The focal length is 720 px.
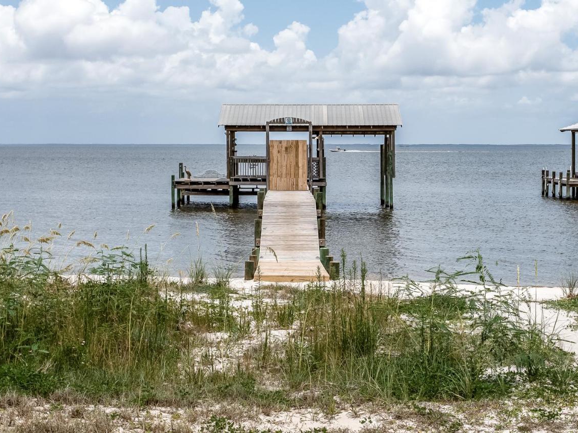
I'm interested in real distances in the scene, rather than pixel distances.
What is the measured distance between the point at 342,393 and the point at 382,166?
29.2m

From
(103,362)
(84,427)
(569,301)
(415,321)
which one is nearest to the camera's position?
(84,427)

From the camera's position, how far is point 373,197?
44455 mm

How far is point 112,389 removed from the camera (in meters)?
5.78

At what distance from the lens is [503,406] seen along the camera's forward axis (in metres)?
5.70

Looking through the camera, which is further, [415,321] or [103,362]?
[415,321]

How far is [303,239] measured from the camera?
15.0 metres

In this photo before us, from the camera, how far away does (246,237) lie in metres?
23.9

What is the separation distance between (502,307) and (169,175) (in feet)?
230

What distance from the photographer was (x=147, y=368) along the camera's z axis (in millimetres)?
6332

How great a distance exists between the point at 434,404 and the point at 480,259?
1.49 meters

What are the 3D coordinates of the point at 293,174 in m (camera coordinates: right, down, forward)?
(0.14, -1.41, 24.09)

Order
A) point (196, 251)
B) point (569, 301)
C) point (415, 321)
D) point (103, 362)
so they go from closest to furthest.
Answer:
point (103, 362), point (415, 321), point (569, 301), point (196, 251)

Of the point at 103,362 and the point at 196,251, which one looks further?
the point at 196,251

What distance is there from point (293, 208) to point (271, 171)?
6.30 m

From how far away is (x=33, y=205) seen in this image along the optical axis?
3839 centimetres

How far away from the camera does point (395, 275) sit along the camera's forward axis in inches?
667

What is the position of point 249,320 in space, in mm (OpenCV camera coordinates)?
(-451, 1179, 8131)

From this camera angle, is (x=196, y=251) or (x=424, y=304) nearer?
(x=424, y=304)

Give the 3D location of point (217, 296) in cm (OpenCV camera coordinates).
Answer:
(-94, 105, 944)

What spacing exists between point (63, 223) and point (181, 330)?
2407 centimetres

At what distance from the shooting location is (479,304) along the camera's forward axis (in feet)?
29.8

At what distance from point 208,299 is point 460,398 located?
4385 mm
